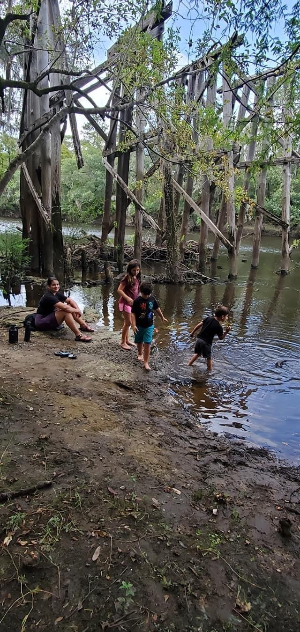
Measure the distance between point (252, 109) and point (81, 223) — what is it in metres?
10.5

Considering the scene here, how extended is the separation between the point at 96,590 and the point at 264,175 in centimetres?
1498

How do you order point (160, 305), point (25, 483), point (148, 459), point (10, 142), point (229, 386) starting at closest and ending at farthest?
point (25, 483)
point (148, 459)
point (229, 386)
point (160, 305)
point (10, 142)

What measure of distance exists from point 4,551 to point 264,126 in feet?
13.9

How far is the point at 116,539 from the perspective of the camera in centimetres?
216

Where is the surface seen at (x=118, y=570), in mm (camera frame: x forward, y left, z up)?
(1962, 186, -1497)

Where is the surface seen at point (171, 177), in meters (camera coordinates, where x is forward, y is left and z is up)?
(11.11, -0.71, 4.61)

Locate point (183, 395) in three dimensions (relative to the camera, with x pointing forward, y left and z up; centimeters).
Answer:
(502, -51, -120)

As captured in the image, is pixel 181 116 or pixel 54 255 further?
pixel 54 255

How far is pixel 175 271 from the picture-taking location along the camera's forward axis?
12.8m

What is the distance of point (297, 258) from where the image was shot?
21.8 m

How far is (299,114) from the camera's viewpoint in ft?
10.3

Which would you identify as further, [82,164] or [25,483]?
[82,164]

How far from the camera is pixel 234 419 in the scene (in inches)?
178

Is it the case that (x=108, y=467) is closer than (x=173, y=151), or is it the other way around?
(x=108, y=467)

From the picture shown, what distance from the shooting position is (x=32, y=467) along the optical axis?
265cm

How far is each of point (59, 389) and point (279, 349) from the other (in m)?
5.11

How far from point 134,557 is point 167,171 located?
35.6 ft

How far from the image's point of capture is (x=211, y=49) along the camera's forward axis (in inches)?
154

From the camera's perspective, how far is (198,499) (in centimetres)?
268

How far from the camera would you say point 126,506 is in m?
2.43

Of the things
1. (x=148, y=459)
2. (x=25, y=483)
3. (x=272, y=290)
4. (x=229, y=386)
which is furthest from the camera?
(x=272, y=290)

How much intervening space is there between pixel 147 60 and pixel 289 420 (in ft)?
18.4
